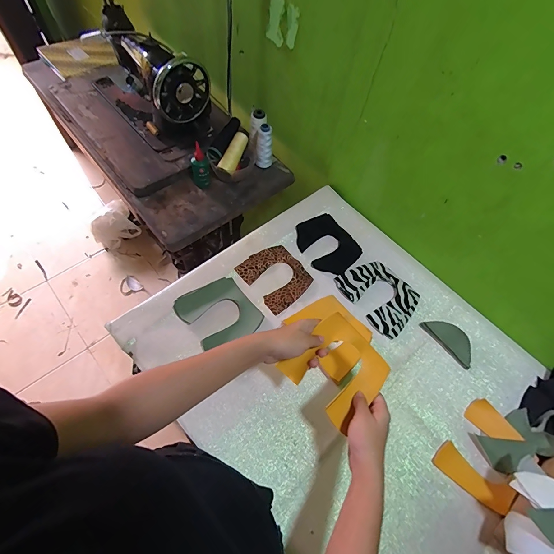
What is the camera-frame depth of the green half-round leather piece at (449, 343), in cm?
64.4
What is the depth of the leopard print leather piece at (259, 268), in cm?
69.2
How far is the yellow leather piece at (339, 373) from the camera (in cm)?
47.9
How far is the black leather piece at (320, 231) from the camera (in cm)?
73.8
